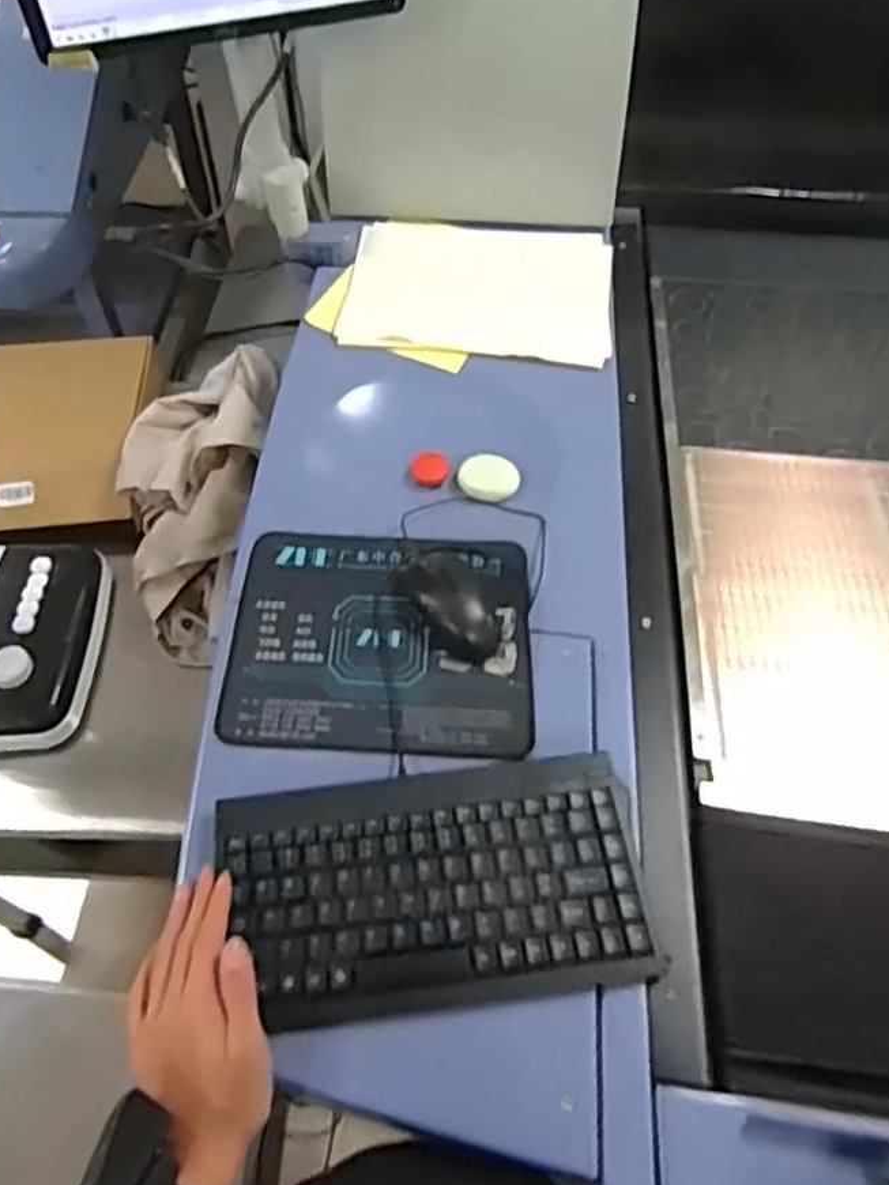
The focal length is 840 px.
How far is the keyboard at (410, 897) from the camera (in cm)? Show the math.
Opposite edges: (233, 922), (637, 869)
Actual span ~ 28.6 cm
Span in the image = sqrt((637 - 233)**2 + (922 - 869)**2) = 407 px
Depth = focal length * actual span / span in the image = 840 * 28.6 / 407 = 59.0 cm
